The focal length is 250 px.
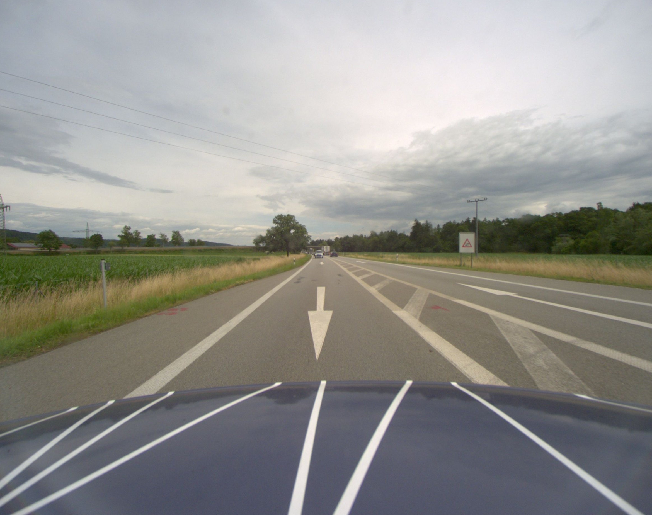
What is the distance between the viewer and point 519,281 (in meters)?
10.9

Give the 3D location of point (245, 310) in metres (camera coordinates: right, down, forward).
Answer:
(-2.37, 1.54, 7.43)

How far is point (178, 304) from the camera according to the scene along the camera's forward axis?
326 inches

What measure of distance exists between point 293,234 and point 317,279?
49.1 meters

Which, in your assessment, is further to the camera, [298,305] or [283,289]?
[283,289]

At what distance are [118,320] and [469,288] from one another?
435 inches

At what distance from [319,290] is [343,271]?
8.33 meters

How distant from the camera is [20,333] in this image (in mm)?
6399

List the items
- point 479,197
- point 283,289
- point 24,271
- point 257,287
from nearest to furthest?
point 283,289 < point 257,287 < point 24,271 < point 479,197

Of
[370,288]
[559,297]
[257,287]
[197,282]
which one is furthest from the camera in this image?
[197,282]

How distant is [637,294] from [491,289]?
11.9 feet

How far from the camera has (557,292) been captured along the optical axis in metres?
8.37

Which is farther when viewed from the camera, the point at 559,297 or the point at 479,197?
the point at 479,197

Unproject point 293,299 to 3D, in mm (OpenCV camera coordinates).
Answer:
(-1165, 1470, 9044)

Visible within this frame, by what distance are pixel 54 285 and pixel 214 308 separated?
411 inches

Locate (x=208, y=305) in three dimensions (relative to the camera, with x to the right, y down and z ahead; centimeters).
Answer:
(-380, 155, 816)

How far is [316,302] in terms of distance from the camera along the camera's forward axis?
27.2ft

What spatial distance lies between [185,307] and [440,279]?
11009 mm

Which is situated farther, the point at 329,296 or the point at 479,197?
the point at 479,197

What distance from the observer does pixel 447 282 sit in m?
11.5

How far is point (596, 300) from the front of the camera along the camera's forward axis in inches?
279

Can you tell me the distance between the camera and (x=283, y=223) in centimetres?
6585

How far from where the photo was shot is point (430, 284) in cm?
1123
